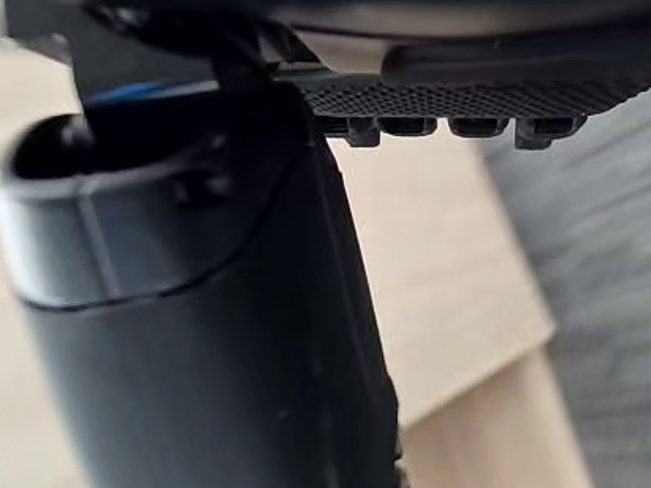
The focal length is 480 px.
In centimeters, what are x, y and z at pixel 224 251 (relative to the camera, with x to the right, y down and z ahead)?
(-0.9, 0.1, 4.7)

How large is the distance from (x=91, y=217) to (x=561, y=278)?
0.740 m

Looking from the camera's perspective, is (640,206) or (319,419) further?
(640,206)

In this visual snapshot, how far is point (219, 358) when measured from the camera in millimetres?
48

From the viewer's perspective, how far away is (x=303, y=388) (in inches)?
2.08

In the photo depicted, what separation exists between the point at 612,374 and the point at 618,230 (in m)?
0.212

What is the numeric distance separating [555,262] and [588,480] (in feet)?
1.146

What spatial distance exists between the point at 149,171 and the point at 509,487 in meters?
0.872

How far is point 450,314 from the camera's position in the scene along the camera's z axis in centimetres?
64.9

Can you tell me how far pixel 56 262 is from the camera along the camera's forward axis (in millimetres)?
49

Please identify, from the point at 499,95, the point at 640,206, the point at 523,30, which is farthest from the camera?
the point at 640,206

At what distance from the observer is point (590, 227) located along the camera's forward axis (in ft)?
2.077

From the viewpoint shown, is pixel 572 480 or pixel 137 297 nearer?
pixel 137 297

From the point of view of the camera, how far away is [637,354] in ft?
1.976

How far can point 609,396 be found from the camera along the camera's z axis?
0.644 metres

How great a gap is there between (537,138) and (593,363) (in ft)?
2.221

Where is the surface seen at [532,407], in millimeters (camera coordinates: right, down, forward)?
(321, 256, 697)

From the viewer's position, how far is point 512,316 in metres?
0.718

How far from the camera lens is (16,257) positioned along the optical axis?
5.2 centimetres

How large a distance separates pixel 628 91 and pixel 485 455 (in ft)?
2.783

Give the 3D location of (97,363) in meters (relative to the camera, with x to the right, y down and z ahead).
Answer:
(-0.022, 0.012, 0.050)

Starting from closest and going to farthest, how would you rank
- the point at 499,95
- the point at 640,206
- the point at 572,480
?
the point at 499,95
the point at 640,206
the point at 572,480

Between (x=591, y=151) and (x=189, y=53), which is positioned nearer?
(x=189, y=53)
